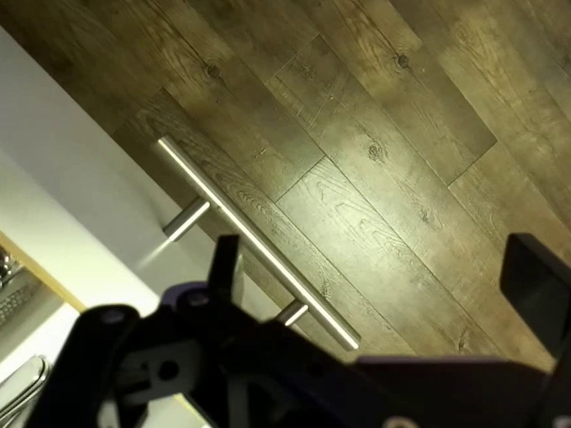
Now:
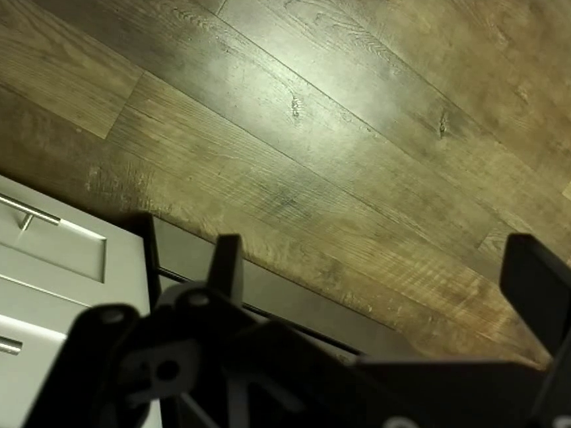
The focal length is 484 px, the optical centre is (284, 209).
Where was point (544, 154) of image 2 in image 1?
hidden
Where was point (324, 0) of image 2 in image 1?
[370, 210]
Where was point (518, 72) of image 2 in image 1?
hidden
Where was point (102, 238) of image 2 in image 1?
hidden
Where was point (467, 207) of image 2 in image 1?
hidden
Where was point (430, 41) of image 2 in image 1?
[462, 264]
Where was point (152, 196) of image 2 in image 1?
hidden
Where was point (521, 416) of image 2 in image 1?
on the gripper
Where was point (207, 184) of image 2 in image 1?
hidden
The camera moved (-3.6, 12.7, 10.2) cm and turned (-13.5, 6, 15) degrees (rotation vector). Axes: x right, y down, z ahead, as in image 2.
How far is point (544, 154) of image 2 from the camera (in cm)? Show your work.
In image 1: hidden, so can't triangulate
Estimated depth ≈ 124.6 cm
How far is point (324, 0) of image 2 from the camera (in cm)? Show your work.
In image 1: (370, 210)
Lens distortion: small
Without the rotation = (370, 210) rotated by (13.5, -6, -15) degrees = (303, 79)
Parallax in y = 79 - 0 = 79 px
Pixels from centre = 79 - 209 = -130 px
Depth = (focal length * move down - pixels from centre * move ahead) / parallax = (484 * 12.7 - (-130) * 10.2) / 79 = (6146.8 - (-1326)) / 79 = 7472.8 / 79 = 94.6 cm
